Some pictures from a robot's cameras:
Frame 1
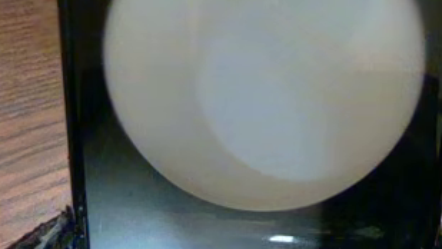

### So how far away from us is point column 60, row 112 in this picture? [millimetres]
164 millimeters

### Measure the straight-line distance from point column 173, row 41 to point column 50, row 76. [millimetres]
89 millimeters

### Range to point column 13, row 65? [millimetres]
151 millimeters

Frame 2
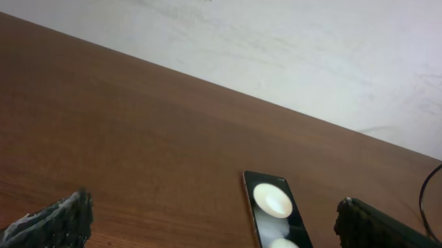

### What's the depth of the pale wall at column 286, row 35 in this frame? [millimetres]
564 millimeters

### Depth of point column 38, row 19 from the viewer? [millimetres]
564 millimeters

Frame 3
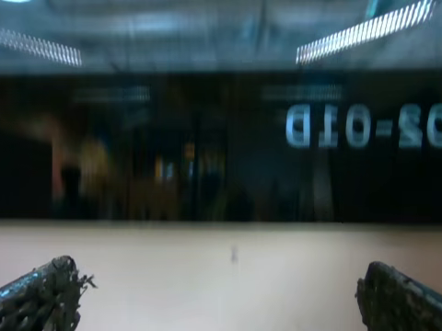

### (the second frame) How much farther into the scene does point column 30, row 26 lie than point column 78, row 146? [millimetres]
219 millimeters

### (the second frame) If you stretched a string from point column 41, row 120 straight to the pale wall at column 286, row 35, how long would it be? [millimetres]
472 millimeters

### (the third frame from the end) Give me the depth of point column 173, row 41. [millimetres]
83 millimeters

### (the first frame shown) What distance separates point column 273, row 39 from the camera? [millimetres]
81 millimeters

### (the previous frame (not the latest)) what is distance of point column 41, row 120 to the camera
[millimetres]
339 millimeters

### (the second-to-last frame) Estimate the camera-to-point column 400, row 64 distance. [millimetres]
591 millimeters

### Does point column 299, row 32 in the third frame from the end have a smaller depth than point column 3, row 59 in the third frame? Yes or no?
yes

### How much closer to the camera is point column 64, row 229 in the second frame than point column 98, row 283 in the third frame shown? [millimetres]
661 millimeters

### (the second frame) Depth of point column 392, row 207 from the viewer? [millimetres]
455 millimeters

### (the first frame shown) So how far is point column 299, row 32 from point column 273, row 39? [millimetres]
5 millimeters

